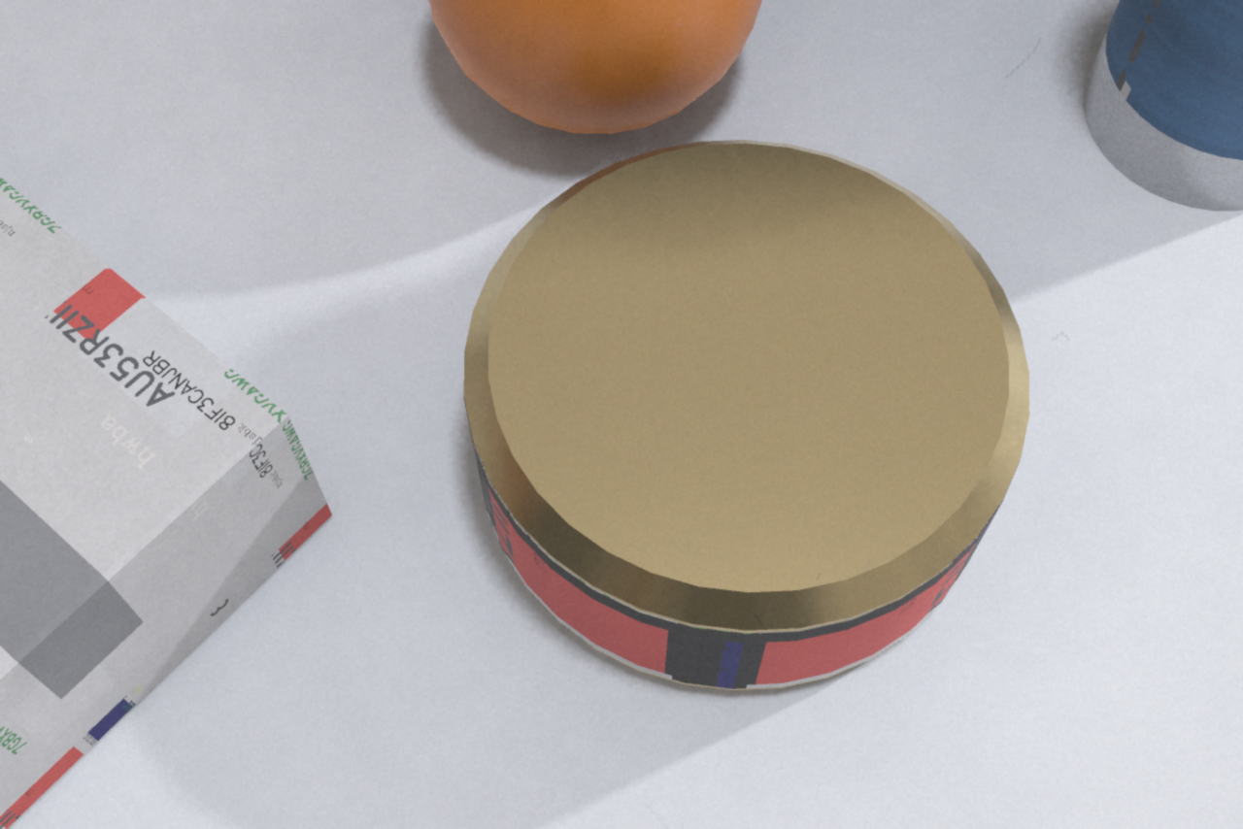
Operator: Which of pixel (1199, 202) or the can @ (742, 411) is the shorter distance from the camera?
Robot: can @ (742, 411)
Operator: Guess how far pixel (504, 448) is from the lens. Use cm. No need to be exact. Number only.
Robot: 20
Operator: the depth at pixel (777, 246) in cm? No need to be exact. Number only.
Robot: 22
